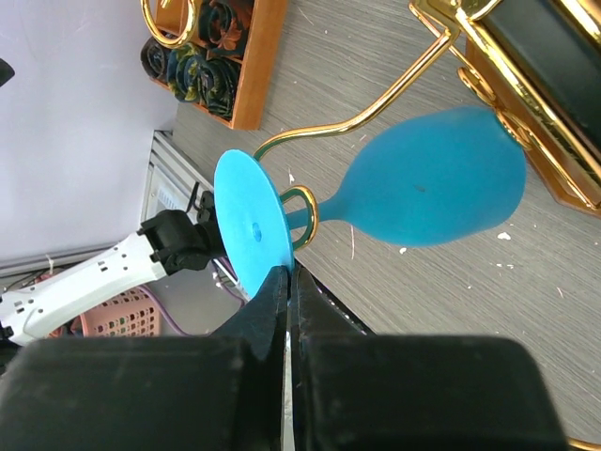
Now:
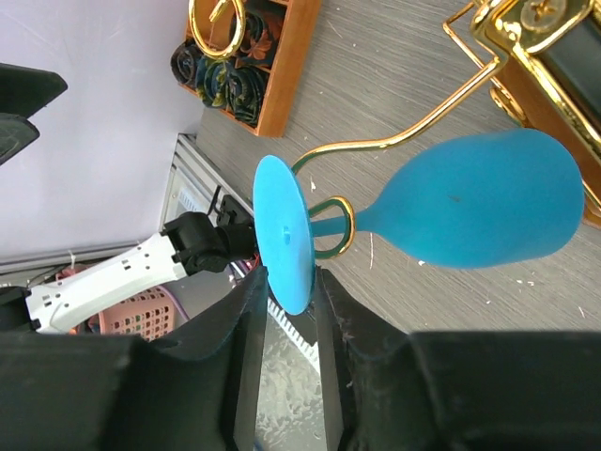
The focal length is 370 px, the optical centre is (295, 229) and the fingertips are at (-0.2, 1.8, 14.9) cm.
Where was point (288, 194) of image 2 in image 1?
[256, 188]
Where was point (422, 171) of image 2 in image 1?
[382, 155]
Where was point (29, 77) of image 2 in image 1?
out of view
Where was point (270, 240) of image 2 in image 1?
[238, 236]
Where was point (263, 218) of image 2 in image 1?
[228, 213]
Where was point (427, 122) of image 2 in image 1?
[385, 101]
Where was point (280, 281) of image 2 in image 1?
[251, 278]
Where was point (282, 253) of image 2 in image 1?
[252, 249]
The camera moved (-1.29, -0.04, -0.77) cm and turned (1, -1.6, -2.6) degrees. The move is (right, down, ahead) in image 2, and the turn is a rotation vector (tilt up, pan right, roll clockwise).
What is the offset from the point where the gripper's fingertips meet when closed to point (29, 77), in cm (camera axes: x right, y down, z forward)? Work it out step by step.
In image 1: out of view, so can't triangulate
Depth by eye ≈ 26.2 cm
Right of the camera ≈ -19.1 cm
Down from the camera ≈ -10.9 cm
From the fingertips = (right, down, depth) - fingertips = (-19.1, -10.9, 26.2) - (-0.2, 1.8, 14.9) = (-18.9, -12.7, 11.3) cm
Between the fingers? no
